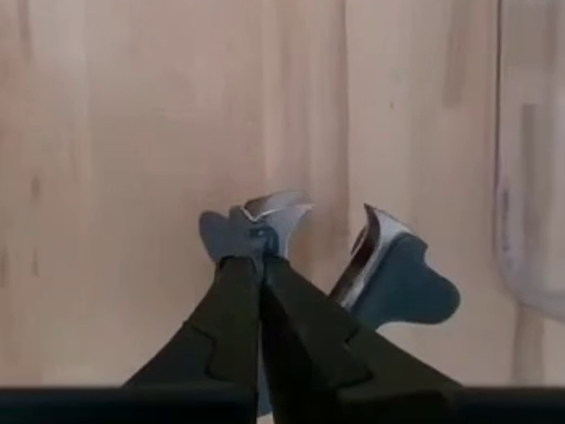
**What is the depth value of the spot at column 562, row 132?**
0.179 m

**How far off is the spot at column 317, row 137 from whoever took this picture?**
0.151 m

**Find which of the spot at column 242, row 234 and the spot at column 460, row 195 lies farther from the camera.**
the spot at column 460, row 195

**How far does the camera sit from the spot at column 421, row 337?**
0.169 m

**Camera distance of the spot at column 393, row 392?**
0.060 m

